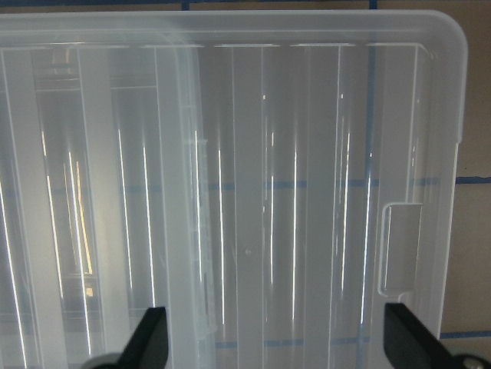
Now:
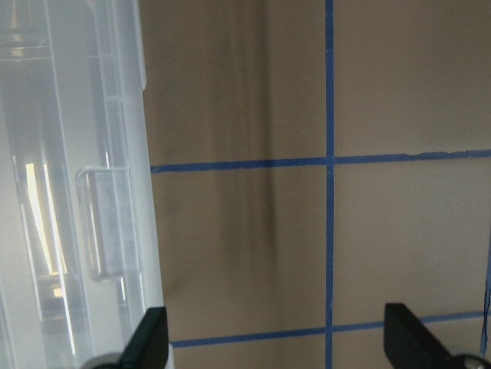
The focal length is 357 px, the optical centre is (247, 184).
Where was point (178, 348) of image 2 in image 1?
[221, 348]
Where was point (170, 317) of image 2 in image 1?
[215, 319]
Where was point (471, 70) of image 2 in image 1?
out of view
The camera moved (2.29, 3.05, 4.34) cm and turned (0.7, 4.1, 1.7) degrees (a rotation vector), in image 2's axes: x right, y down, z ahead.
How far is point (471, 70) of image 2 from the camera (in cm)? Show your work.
Match in image 1: out of view, so can't triangulate
Depth by eye: about 45.6 cm
